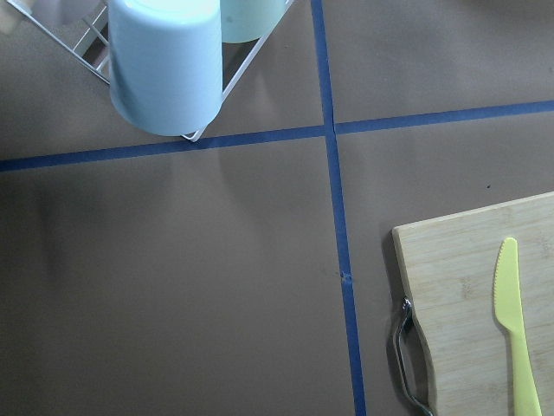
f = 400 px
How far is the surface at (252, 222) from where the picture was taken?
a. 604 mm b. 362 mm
b.
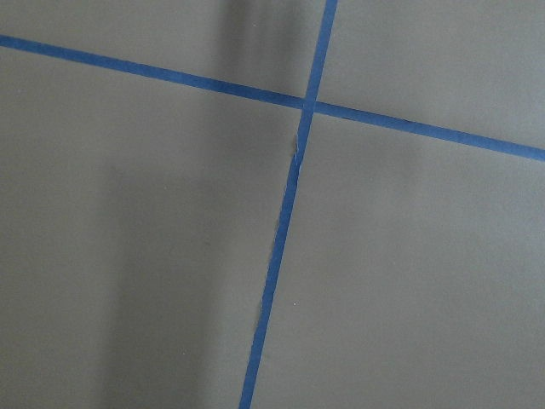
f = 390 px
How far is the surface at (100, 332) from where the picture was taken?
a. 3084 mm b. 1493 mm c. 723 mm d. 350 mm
d.
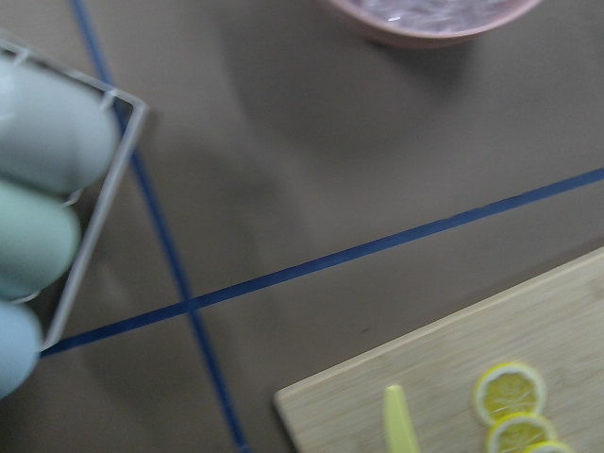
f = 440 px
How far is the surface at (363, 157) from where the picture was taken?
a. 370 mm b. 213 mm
a.
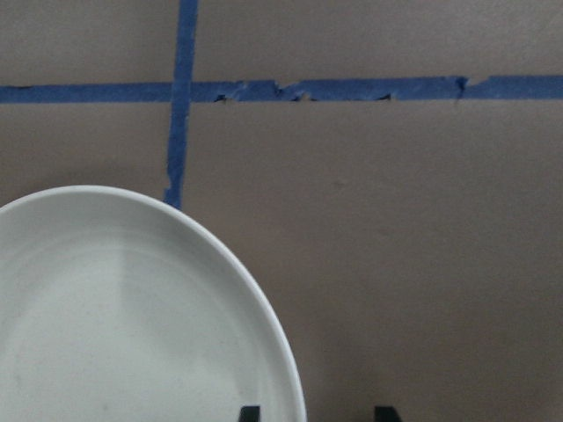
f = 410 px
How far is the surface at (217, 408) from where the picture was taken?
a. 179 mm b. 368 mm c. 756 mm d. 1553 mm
a.
